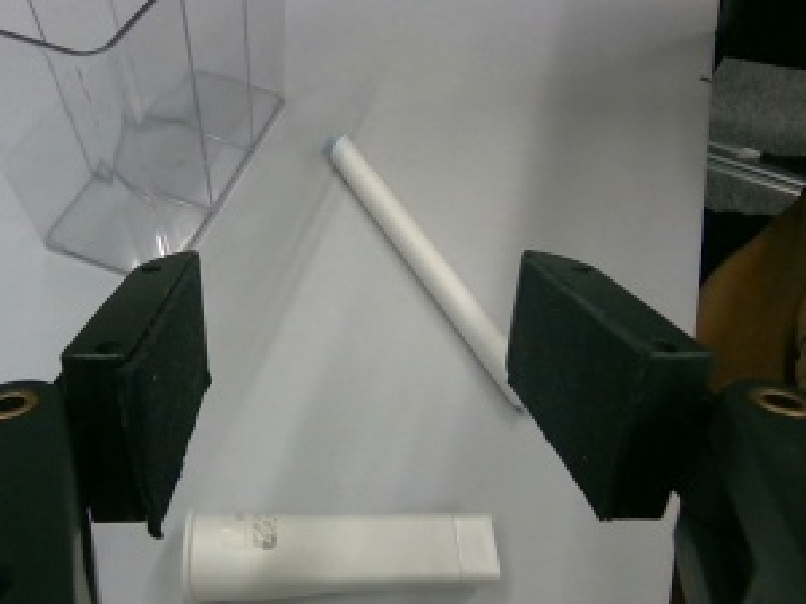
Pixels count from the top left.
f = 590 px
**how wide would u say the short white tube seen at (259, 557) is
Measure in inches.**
Approximately 0.8 in

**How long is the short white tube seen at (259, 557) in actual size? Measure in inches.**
Approximately 3.4 in

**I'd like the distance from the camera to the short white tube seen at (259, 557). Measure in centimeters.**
Approximately 16.0 cm

